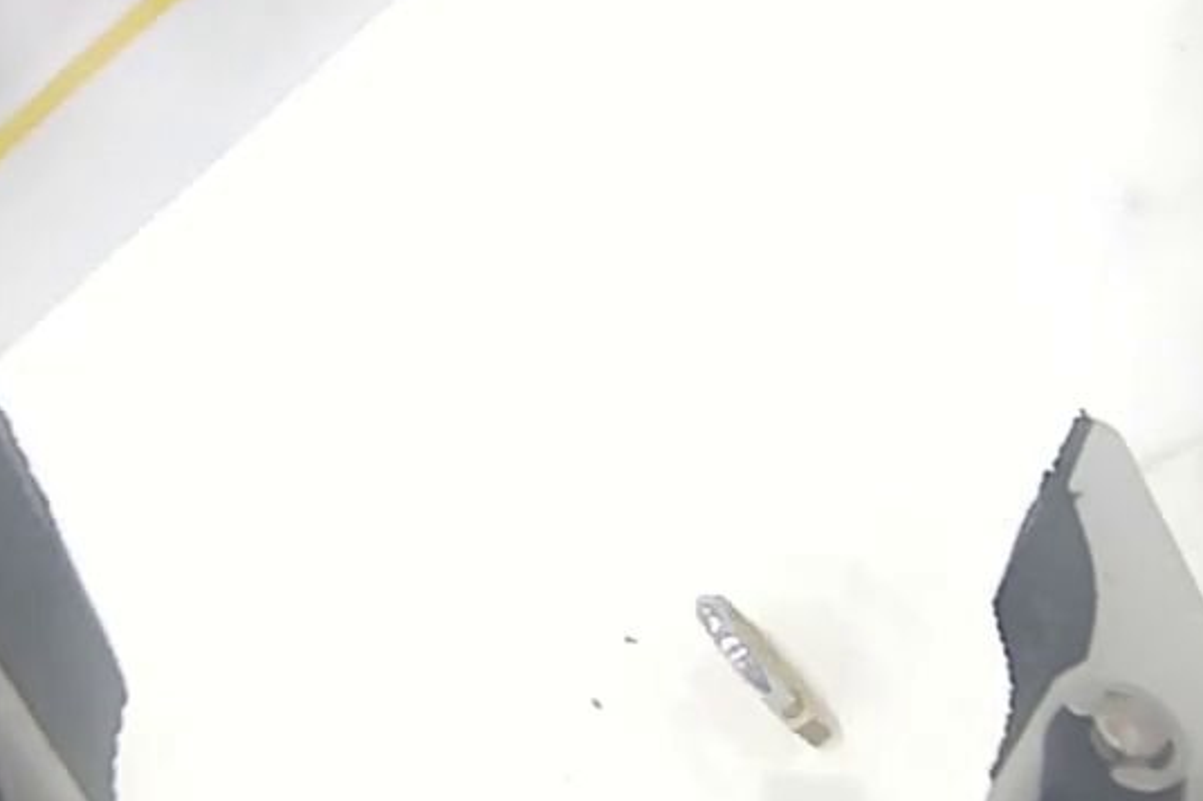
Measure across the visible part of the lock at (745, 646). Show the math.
Actual size ≈ 5.6 cm
Edges: (702, 595), (827, 742)
Apparent size = √((827 - 702)² + (742 - 595)²) = 193 px
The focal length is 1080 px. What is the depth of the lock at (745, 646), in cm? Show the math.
Depth = focal length × actual size / apparent size = 1080 × 5.6 / 193 = 31.3 cm
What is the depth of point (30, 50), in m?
2.138
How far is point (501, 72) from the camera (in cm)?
49.2
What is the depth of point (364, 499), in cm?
42.6
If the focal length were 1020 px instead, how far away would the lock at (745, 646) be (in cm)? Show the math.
Depth = focal length × actual size / apparent size = 1020 × 5.6 / 193 = 29.6 cm
